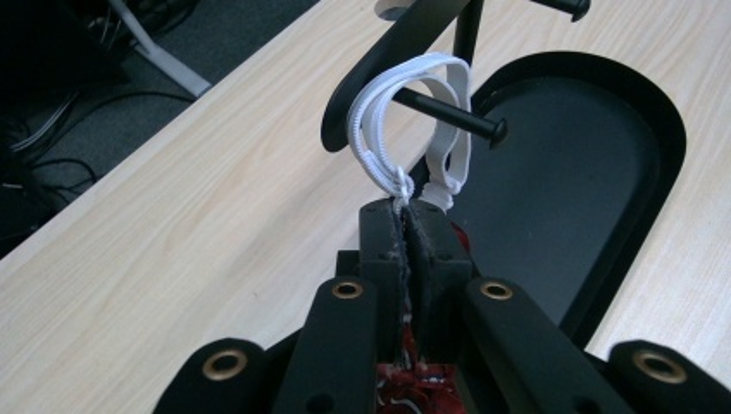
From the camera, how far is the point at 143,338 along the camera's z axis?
0.280 m

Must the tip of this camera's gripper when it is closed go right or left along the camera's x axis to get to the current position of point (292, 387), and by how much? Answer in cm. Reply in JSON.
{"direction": "left", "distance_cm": 1.9}

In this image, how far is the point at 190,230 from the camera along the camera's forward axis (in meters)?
0.318

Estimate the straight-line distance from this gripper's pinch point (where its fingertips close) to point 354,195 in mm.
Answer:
202

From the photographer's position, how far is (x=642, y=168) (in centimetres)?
29.4

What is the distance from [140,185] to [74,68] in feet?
4.082

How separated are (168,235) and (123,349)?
0.093 metres

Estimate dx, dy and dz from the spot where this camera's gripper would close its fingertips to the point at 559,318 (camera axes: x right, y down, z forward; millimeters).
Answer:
(121, 67, 138)

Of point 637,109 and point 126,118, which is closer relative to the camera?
point 637,109

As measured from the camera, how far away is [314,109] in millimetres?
362

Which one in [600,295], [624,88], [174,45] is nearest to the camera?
[600,295]

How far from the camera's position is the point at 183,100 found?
1.343 meters

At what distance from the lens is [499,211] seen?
0.949 ft

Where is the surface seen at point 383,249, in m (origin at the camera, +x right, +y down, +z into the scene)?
(0.004, 0.009, 0.082)

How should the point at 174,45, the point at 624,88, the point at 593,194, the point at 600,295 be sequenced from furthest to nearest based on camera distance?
the point at 174,45
the point at 624,88
the point at 593,194
the point at 600,295

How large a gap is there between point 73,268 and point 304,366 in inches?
14.04

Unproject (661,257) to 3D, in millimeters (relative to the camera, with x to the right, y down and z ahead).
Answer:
(210, 36, 263)

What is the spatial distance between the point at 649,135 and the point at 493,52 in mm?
155

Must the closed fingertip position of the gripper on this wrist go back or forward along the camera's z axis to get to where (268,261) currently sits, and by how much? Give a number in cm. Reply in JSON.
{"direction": "forward", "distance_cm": 18.3}

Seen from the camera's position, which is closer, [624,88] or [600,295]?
[600,295]

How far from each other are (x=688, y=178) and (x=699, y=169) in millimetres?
12

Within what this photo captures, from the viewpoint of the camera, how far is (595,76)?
0.323 meters

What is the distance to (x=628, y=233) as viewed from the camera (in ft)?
0.890

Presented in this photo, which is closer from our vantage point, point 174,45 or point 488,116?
point 488,116

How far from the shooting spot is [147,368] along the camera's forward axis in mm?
270

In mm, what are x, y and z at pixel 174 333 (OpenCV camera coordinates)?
(-143, 95, 279)
